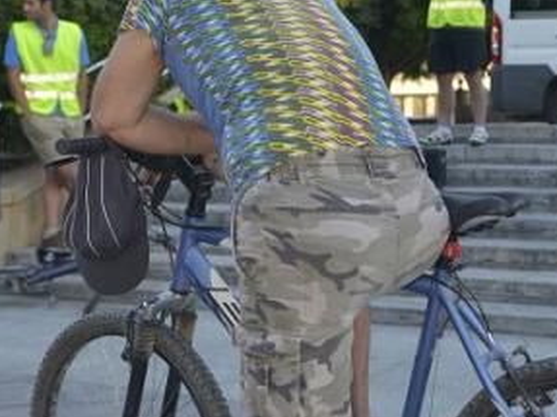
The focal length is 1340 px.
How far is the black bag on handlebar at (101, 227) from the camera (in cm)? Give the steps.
Edges: (99, 138), (111, 297)
Physical size ≈ 35.8 cm
Size in pixels = √((111 - 99)² + (297 - 138)²) = 159 px
Depth = focal length × physical size / size in pixels = 1340 × 35.8 / 159 = 301.7 cm
